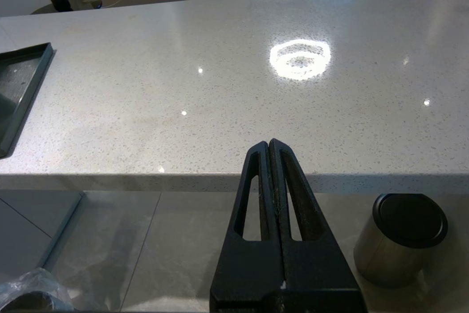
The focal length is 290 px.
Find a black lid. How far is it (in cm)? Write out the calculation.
Position in the image: (410, 219)
Endpoints: (374, 221), (446, 221)
Span in pixels = 446 - 374 = 72 px
Physical span ≈ 20.1 cm
Depth = focal length × physical span / span in pixels = 290 × 20.1 / 72 = 81.0 cm
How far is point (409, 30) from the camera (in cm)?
51.6
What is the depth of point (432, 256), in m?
0.95
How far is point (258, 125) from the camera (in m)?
0.39
